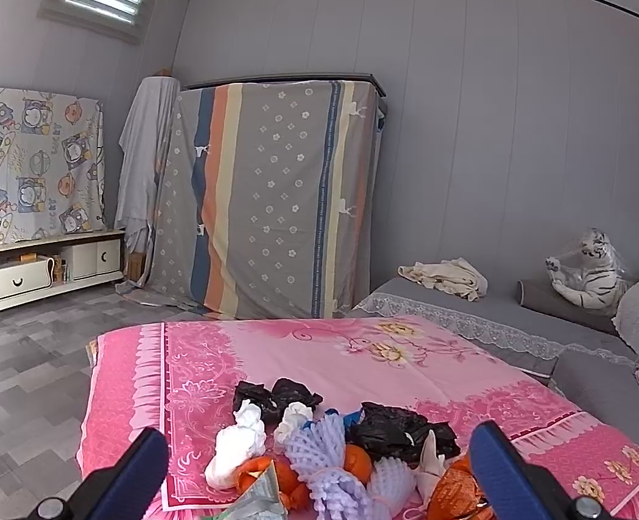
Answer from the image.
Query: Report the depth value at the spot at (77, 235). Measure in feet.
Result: 8.0
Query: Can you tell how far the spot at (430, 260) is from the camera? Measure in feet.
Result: 8.1
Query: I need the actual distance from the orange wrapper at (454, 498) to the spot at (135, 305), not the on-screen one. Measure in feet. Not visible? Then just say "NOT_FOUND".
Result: 8.5
